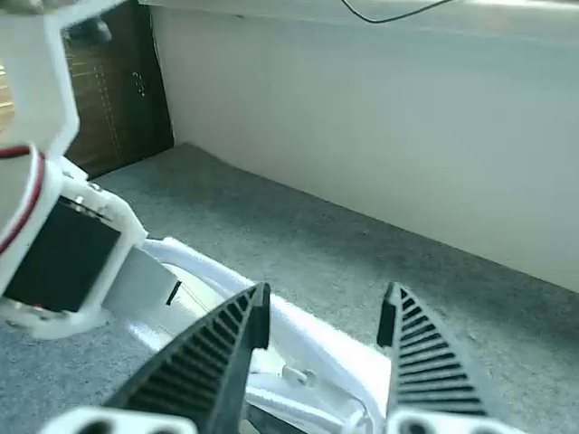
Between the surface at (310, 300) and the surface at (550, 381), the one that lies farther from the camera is the surface at (310, 300).
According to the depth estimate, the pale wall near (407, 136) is 47.6 centimetres from the camera.
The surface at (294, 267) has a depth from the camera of 47.3 centimetres.
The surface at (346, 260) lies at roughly 48.2 centimetres from the camera.
